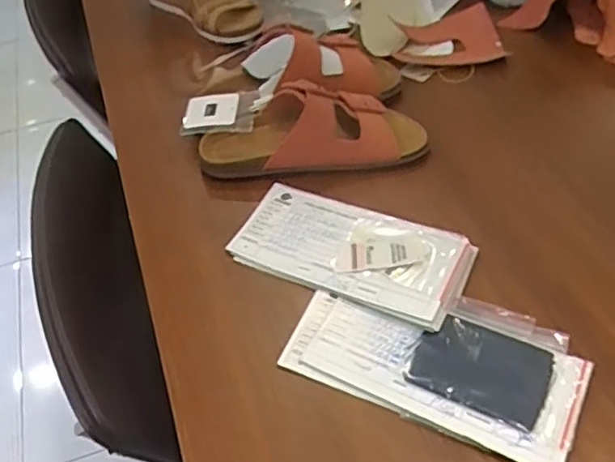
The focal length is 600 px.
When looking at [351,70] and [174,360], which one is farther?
[351,70]

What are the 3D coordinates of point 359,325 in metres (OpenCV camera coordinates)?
(0.046, 0.082, 0.527)

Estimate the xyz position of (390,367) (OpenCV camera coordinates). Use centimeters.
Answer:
(6.9, 11.3, 49.9)

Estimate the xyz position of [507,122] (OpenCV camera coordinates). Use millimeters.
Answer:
(245, -132, 738)

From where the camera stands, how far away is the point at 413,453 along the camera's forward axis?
0.45 m

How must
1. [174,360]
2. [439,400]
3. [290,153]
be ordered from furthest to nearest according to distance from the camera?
[290,153]
[174,360]
[439,400]

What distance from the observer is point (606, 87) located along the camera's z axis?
30.58 inches

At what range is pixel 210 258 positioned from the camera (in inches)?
23.35

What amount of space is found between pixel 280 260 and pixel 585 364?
281 millimetres

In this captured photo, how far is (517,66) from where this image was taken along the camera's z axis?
82.3 cm

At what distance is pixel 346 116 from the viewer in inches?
26.86

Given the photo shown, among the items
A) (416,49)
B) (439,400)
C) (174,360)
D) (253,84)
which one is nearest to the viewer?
(439,400)

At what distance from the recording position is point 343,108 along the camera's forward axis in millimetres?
686

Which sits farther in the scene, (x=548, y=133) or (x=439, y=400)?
(x=548, y=133)

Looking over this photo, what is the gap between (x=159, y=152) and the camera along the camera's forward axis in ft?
2.82

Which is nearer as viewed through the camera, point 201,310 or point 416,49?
point 201,310

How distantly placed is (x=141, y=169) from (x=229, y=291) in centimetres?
34.1

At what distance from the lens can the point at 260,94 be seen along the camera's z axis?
0.73 metres

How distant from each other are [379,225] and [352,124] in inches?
5.73

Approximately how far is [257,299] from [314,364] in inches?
3.41

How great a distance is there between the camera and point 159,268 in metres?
0.61

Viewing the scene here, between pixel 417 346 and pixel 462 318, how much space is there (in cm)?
4.7

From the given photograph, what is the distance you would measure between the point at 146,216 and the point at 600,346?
489 mm
